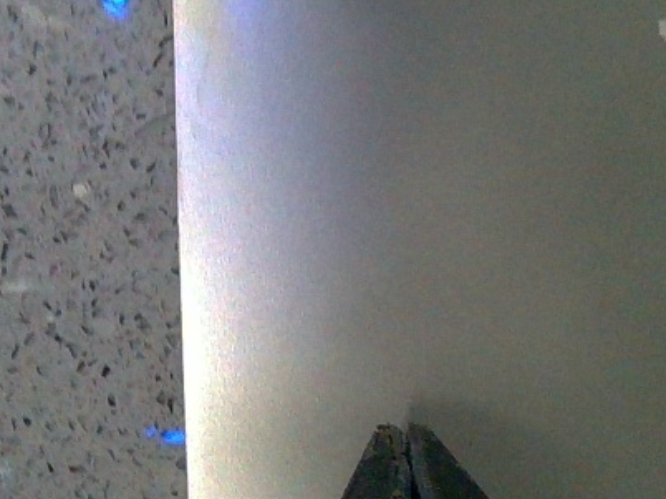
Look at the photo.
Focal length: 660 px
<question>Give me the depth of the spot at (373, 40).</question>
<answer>11.1 cm</answer>
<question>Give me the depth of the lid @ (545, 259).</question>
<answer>10.8 cm</answer>
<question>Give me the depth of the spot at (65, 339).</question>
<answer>12.1 cm</answer>
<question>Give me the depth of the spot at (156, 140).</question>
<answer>12.3 cm</answer>
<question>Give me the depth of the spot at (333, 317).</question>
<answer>10.9 cm</answer>
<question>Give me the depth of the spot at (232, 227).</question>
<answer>11.5 cm</answer>
